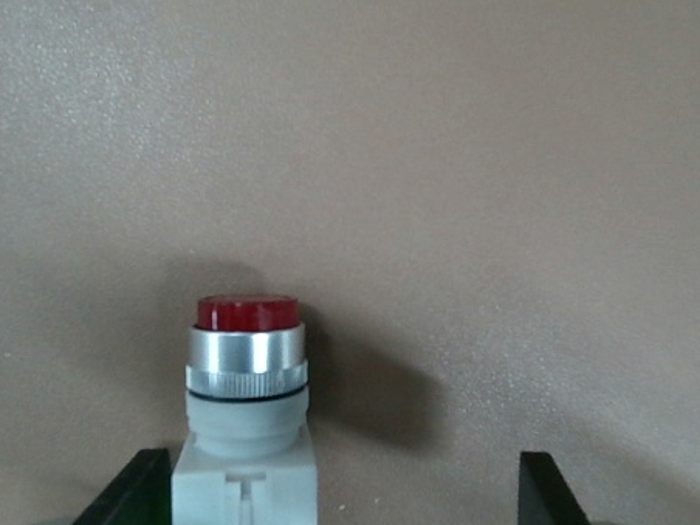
**Question:** My fingers vs the red button: how far apart, left to right?
**Answer:** Left 0.019 m.

**Question:** The red button — depth?
a: 0.027 m
b: 0.130 m
c: 0.059 m
d: 0.012 m
**Answer:** b

